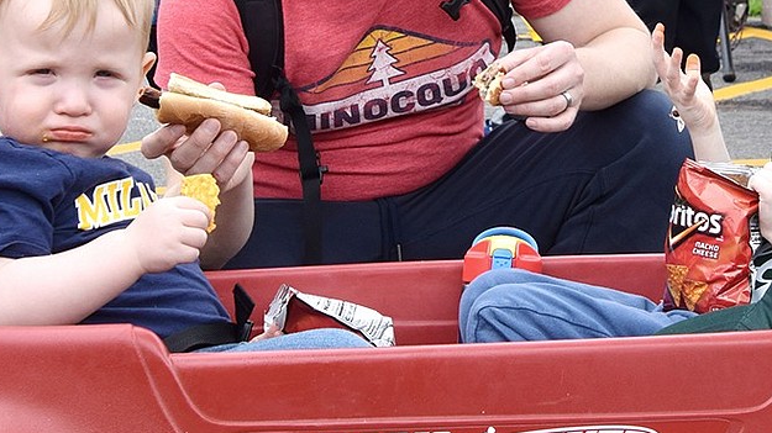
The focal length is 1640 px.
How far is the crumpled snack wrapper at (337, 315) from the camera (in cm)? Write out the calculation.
Opposite edges: (269, 305), (395, 337)
Real size ~ 21.3 cm
Apparent size = sqrt((395 - 269)**2 + (337 - 305)**2) = 130 px
Distance = focal length * real size / apparent size = 1640 * 21.3 / 130 = 268.7 cm
